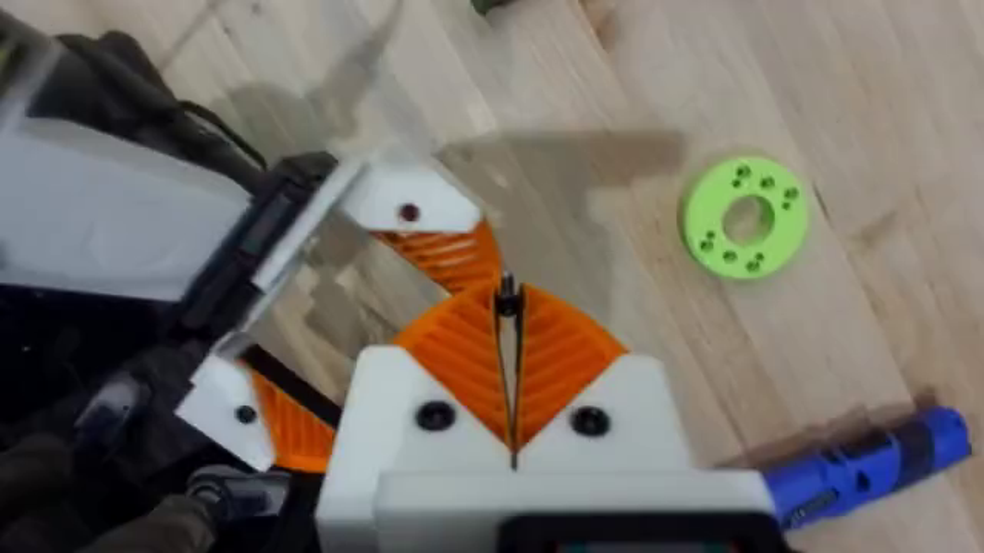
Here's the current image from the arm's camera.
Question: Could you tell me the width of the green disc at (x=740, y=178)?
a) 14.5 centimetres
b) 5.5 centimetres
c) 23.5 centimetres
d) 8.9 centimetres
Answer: d

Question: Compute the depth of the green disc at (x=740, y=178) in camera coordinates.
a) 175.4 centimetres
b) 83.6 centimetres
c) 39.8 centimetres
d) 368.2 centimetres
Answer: c

